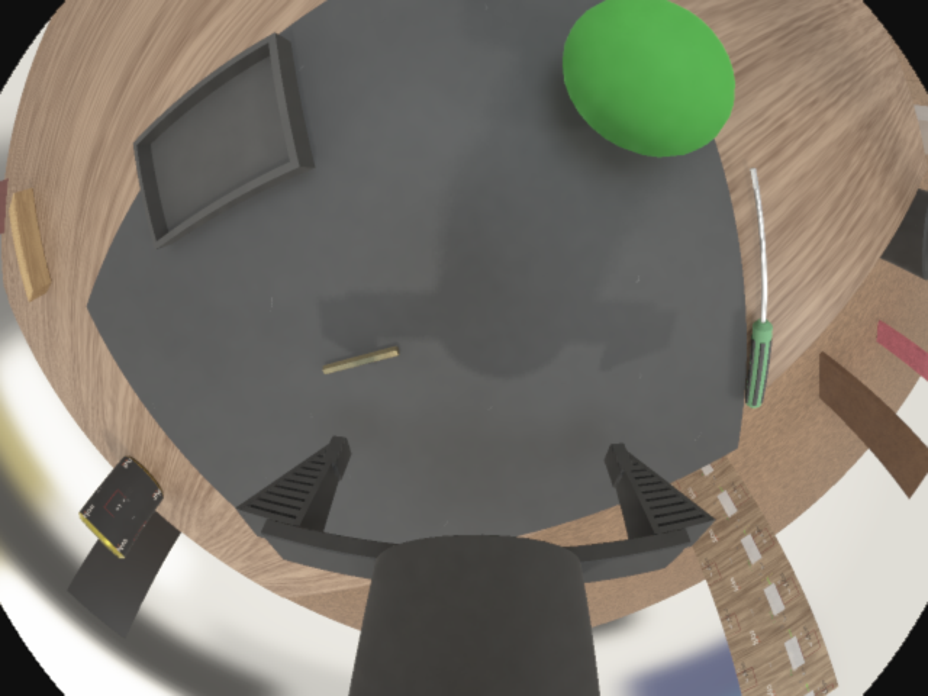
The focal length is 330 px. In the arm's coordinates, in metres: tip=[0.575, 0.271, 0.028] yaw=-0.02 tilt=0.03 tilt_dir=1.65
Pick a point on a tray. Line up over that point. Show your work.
Tray: at (224, 141)
Spot straight below the gripper: (479, 390)
Error right in the picture ≈ -0.117 m
Error up in the picture ≈ 0.126 m
Picture right, in the arm's axes = (cos(yaw), sin(yaw)) = (cos(-0.02), sin(-0.02)) = (1.000, -0.020)
Picture up, in the arm's axes = (-sin(yaw), cos(yaw)) = (0.020, 1.000)
Move = error right · picture right + error up · picture up = -0.117 · (1.000, -0.020) + 0.126 · (0.020, 1.000) = (-0.114, 0.128) m
Target = tip + move = (0.575, 0.271) + (-0.114, 0.128) = (0.461, 0.399) m
Length of the move = √((-0.114)² + 0.128²) = 0.171 m
Already lined up (within 0.02 m)? 0.171 ≥ 0.02, so no
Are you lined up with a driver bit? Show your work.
Driver bit: at (361, 360)
Spot straight below the gripper: (479, 390)
Error right in the picture ≈ -0.054 m
Error up in the picture ≈ 0.017 m
Picture right, in the arm's axes = (cos(yaw), sin(yaw)) = (cos(-0.02), sin(-0.02)) = (1.000, -0.020)
Picture up, in the arm's axes = (-sin(yaw), cos(yaw)) = (0.020, 1.000)
Move = error right · picture right + error up · picture up = -0.054 · (1.000, -0.020) + 0.017 · (0.020, 1.000) = (-0.054, 0.018) m
Target = tip + move = (0.575, 0.271) + (-0.054, 0.018) = (0.521, 0.289) m
Length of the move = √((-0.054)² + 0.018²) = 0.057 m
Lined up (within 0.02 m)? 0.057 ≥ 0.02, so no
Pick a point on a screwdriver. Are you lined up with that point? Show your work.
Screwdriver: at (761, 325)
Spot straight below the gripper: (479, 390)
Error right in the picture ≈ 0.149 m
Error up in the picture ≈ 0.044 m
Picture right, in the arm's axes = (cos(yaw), sin(yaw)) = (cos(-0.02), sin(-0.02)) = (1.000, -0.020)
Picture up, in the arm's axes = (-sin(yaw), cos(yaw)) = (0.020, 1.000)
Move = error right · picture right + error up · picture up = 0.149 · (1.000, -0.020) + 0.044 · (0.020, 1.000) = (0.150, 0.041) m
Target = tip + move = (0.575, 0.271) + (0.150, 0.041) = (0.725, 0.312) m
Length of the move = √(0.150² + 0.041²) = 0.156 m
Lined up (within 0.02 m)? 0.156 ≥ 0.02, so no
